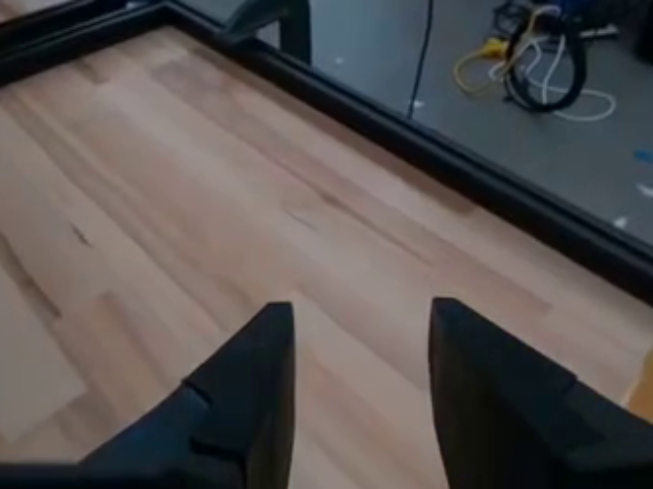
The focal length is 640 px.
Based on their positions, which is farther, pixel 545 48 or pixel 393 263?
pixel 545 48

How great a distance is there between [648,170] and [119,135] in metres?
1.711

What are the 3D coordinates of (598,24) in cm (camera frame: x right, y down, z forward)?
(100.2, -81.2, 238.8)

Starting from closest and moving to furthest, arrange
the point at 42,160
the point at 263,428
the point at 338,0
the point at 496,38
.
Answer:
the point at 263,428 < the point at 42,160 < the point at 496,38 < the point at 338,0

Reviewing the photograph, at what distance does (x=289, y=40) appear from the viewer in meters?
0.576

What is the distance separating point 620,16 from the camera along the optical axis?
2442 mm

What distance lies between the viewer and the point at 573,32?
1.917 metres

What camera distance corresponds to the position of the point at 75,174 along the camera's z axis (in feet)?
1.407

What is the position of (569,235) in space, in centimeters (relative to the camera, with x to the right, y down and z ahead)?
(13.8, -0.5, 37.5)

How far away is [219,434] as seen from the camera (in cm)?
6.3

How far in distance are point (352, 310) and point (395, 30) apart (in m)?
2.235

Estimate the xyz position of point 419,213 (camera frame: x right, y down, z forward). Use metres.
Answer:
(0.058, -0.019, 0.407)

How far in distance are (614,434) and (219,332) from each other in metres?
0.288

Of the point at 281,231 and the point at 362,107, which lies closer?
the point at 281,231

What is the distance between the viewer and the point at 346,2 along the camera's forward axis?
102.07 inches

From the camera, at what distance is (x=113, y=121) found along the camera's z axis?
47.5 centimetres

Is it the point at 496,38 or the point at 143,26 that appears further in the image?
the point at 496,38

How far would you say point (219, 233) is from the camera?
1.283 feet

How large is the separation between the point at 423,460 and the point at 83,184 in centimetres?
27.8

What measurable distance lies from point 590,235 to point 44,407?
0.304m

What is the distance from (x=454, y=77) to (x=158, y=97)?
181.9cm

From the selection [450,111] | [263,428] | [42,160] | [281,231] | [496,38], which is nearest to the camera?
[263,428]

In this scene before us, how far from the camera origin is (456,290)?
1.191 feet
